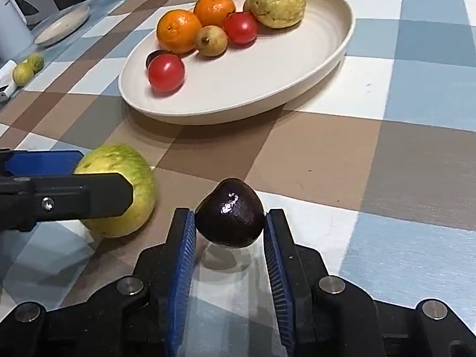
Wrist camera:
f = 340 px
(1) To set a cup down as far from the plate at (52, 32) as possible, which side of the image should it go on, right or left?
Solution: right
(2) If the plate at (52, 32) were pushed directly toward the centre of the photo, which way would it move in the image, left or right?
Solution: right
